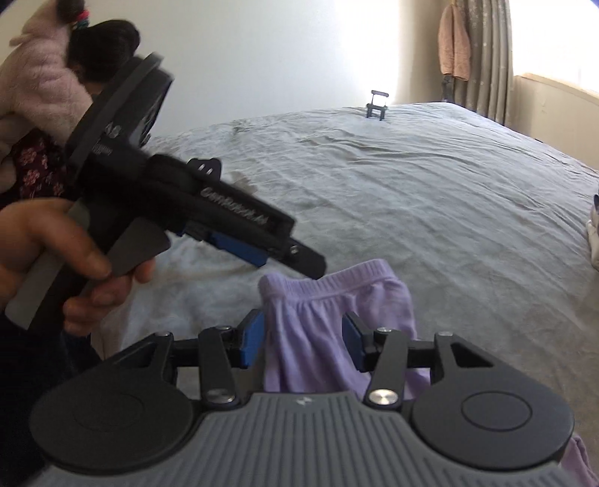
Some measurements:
What's the distance from my viewpoint to pixel x=227, y=78? Answer: 135 centimetres.
Looking at this photo, is pixel x=526, y=291 farther from the camera than pixel x=295, y=77? Answer: No.
Pixel x=422, y=224 — depth? Answer: 32 centimetres.
From pixel x=526, y=291, how far is pixel x=240, y=108? Answer: 165 centimetres.
